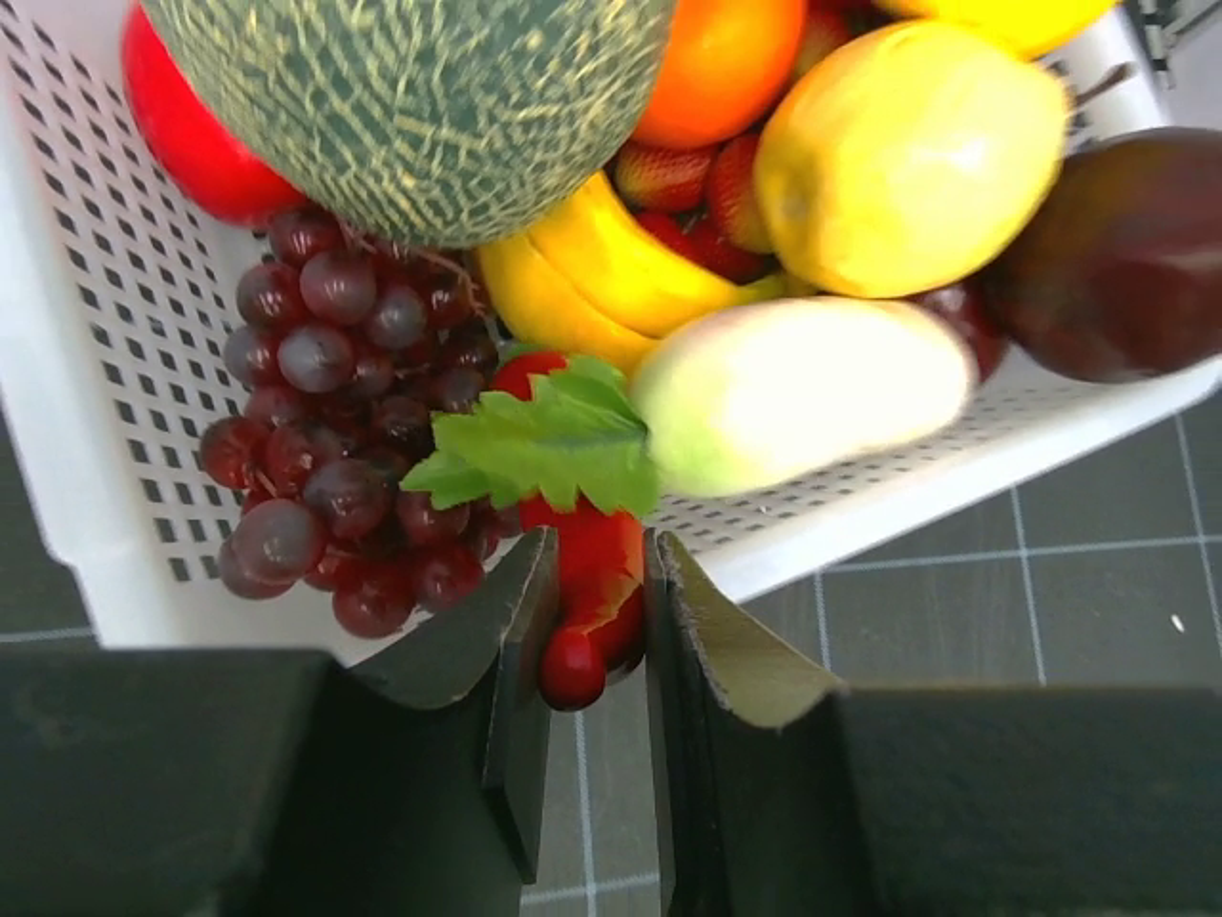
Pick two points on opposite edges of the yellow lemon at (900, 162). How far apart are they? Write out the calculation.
Physical size: about 7.5 cm
Edges: (784, 98), (1020, 229)
Size in pixels = sqrt((1020 - 784)^2 + (229 - 98)^2) = 270 px
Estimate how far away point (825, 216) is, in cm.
20.2
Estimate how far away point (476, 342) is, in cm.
24.8
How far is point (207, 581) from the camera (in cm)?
18.1
